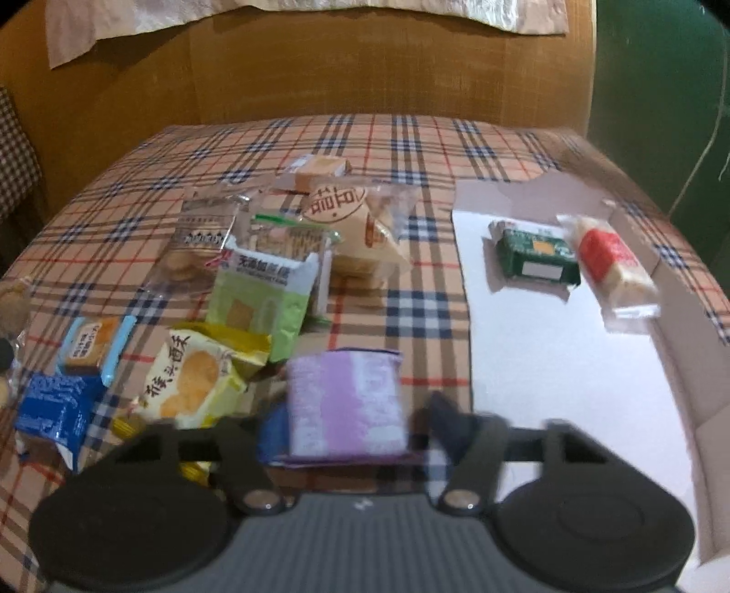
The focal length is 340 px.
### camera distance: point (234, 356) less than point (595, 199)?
Yes.

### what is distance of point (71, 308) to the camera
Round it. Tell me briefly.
22 cm, roughly.

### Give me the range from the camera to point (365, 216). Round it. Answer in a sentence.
Point (365, 216) sits about 20 cm away.

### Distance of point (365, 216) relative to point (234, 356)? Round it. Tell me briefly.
Around 11 cm.

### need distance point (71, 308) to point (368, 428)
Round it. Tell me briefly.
28 cm

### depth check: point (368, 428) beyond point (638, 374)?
No.

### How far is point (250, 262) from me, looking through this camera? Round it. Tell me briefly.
Roughly 17 cm.

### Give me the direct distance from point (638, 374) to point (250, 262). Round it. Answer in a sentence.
They're about 25 cm apart.

